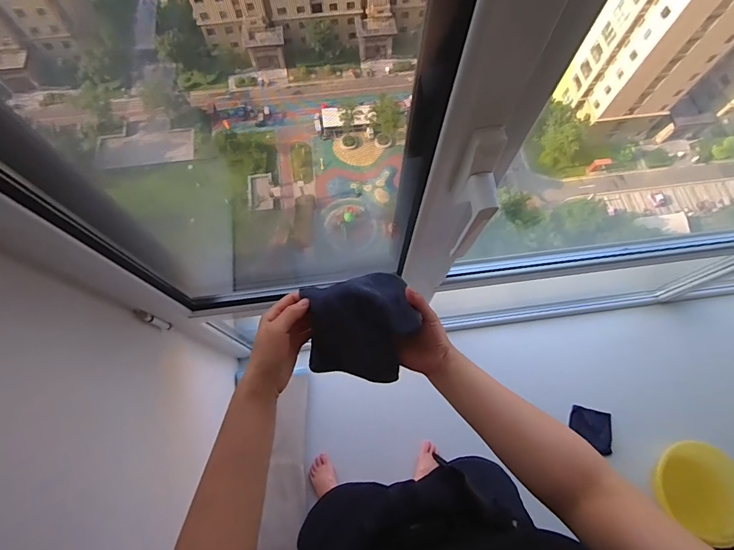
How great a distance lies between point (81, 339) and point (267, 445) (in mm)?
426

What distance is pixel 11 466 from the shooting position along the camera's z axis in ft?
1.489

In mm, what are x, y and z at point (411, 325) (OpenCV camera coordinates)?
(54, 62, 468)

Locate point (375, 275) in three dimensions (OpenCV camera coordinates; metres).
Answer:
(0.011, 0.001, 0.506)

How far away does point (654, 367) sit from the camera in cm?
179.4

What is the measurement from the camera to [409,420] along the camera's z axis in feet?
4.516

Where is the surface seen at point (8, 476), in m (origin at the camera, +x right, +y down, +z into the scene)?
(-0.413, 0.232, 0.445)

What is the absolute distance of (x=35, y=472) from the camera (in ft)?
1.639

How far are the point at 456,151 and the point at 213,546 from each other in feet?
1.514

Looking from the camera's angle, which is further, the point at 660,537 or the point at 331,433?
the point at 331,433

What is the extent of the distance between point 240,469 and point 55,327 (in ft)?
1.301

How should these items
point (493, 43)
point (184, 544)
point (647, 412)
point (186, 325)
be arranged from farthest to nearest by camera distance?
point (647, 412) → point (186, 325) → point (184, 544) → point (493, 43)

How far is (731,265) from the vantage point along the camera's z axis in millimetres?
1142

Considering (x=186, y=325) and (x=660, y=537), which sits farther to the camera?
(x=186, y=325)

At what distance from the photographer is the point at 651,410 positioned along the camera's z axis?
1848 millimetres

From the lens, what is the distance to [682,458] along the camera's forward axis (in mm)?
1167

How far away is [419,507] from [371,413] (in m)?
0.923

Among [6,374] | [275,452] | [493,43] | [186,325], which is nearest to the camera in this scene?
[493,43]

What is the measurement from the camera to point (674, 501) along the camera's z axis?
1159mm

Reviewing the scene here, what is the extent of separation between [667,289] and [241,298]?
149.8cm

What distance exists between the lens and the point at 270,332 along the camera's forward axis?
0.425 m

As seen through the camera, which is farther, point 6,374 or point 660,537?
point 6,374

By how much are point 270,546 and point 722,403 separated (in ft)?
6.381
